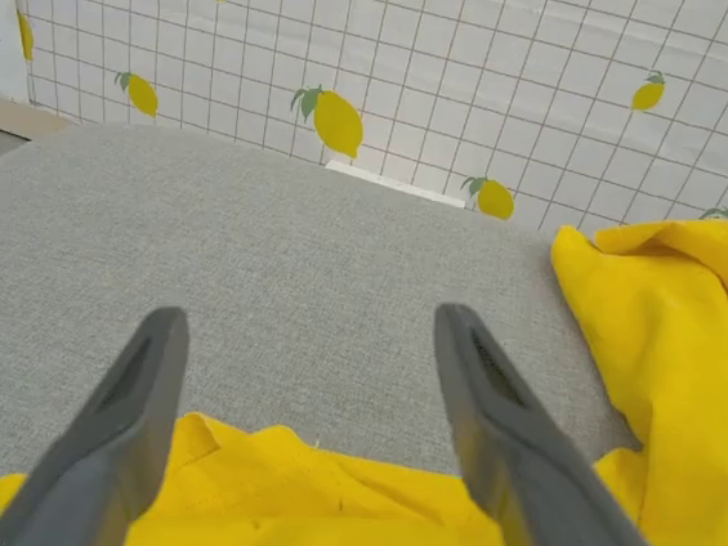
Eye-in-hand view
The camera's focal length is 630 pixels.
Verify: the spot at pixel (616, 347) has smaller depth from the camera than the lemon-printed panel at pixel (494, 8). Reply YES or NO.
YES
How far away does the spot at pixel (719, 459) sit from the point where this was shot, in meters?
approximately 0.215 m
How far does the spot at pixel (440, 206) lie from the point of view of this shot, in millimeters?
approximately 441 mm
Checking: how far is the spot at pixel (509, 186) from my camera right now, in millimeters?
approximately 936 mm
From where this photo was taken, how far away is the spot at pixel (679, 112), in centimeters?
approximately 83.4 cm
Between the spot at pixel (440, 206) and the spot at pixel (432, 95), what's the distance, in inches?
approximately 19.7 in
